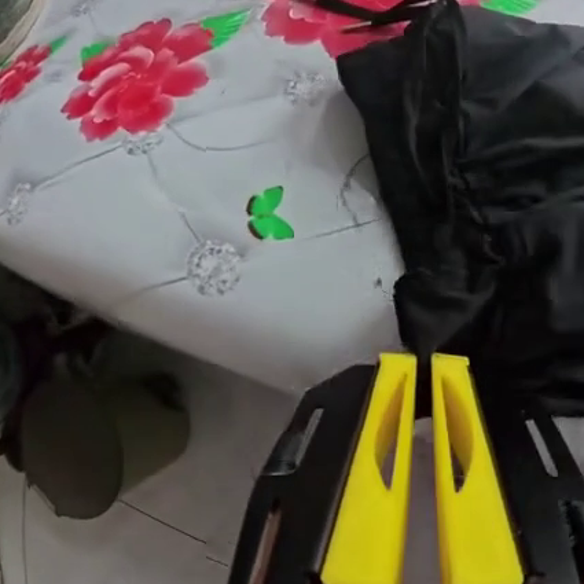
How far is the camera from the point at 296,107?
27.6 centimetres

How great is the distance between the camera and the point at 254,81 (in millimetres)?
287

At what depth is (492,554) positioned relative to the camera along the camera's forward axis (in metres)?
0.051

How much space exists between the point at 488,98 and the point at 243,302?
20.3cm

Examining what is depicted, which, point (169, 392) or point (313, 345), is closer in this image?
point (313, 345)

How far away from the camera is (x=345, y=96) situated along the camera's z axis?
10.75 inches

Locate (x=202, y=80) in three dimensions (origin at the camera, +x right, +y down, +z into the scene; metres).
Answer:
(-0.080, -0.165, 0.294)

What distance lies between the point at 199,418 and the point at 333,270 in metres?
0.988

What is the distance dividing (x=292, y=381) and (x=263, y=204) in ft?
0.381

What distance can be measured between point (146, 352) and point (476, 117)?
3.542 feet

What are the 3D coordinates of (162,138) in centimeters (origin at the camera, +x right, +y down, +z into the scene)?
(-10.1, -11.3, 28.3)

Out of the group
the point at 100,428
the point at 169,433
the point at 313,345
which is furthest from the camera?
the point at 169,433

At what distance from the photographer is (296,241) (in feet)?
0.814

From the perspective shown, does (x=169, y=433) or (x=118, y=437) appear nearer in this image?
(x=118, y=437)

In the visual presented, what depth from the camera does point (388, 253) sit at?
0.238 meters

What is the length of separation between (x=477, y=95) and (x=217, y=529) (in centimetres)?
120.3

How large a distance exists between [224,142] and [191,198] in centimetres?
4.6

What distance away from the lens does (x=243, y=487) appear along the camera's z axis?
1.042 m

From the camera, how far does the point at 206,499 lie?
105.6cm

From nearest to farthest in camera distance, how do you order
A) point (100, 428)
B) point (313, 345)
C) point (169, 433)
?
point (313, 345), point (100, 428), point (169, 433)

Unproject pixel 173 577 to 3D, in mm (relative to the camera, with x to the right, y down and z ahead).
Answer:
(-444, 842, 1013)

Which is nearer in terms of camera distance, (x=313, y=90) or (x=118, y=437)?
(x=313, y=90)

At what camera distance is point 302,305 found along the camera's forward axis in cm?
23.9
